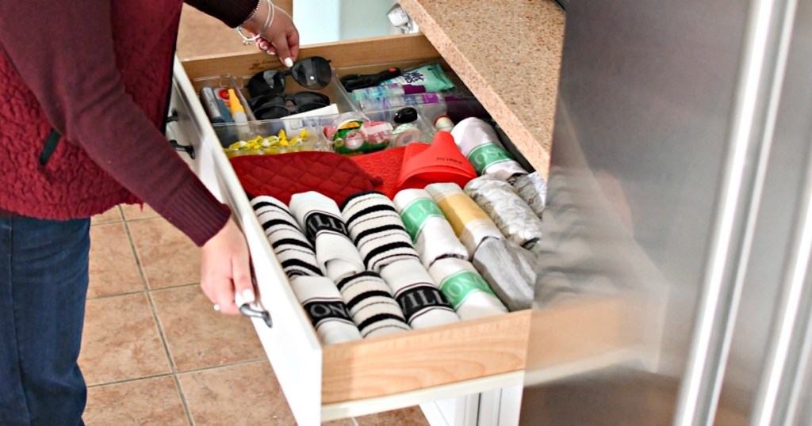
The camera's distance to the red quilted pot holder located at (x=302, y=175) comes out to 216 cm.
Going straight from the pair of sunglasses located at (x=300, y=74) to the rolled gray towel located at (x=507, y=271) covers 64 cm.
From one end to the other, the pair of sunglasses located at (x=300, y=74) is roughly 14 cm.
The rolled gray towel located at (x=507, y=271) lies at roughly 196 cm from the camera.
